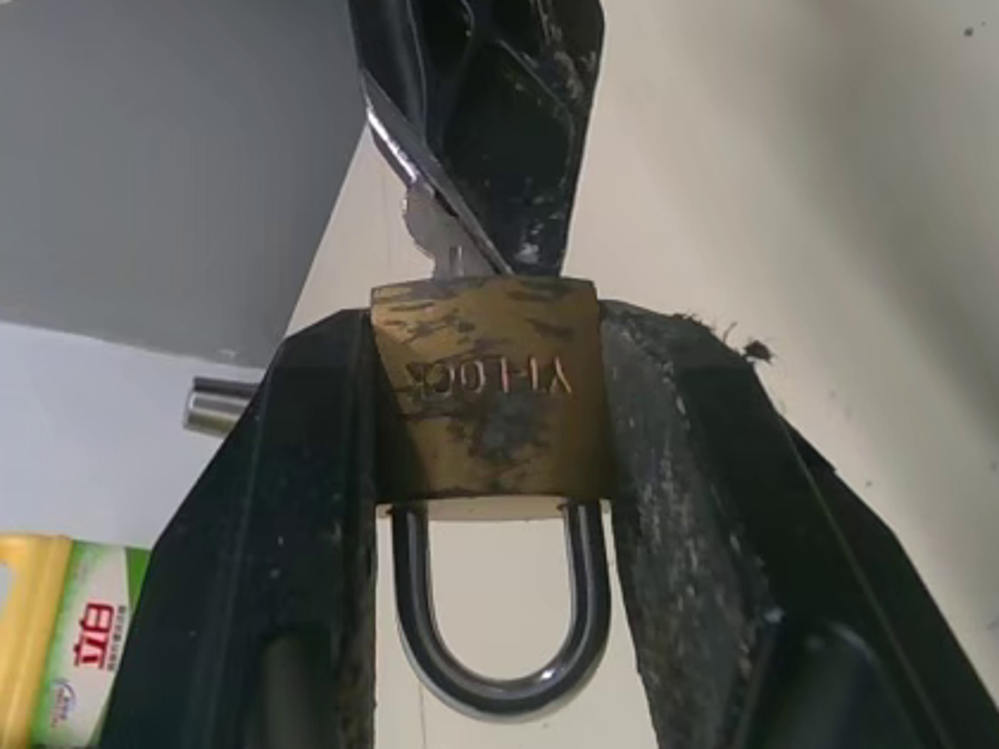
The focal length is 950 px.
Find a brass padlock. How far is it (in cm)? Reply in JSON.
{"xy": [493, 410], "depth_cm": 9.1}
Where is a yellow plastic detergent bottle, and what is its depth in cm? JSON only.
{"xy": [44, 664], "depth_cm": 48.7}
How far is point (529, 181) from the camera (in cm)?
10.5
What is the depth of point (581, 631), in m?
0.089
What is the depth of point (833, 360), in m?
0.191
